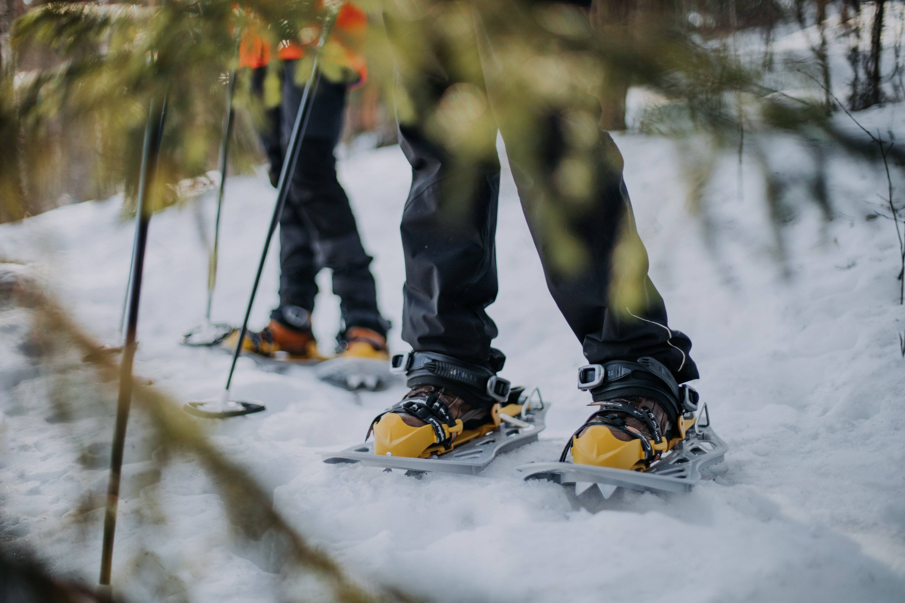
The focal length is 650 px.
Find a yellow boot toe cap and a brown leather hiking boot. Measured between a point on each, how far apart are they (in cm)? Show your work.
Yellow boot toe cap: pixel (606, 449), depth ≈ 89.9 cm
Brown leather hiking boot: pixel (450, 402), depth ≈ 109.6 cm
Offset across the image ≈ 22.0 cm
Depth offset = 109.6 - 89.9 = 19.7 cm
Total distance = sqrt(offset across the image^2 + depth offset^2) = sqrt(22.0^2 + 19.7^2) = 29.5 cm
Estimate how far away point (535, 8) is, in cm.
52.1
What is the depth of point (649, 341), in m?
1.005
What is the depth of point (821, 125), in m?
0.514
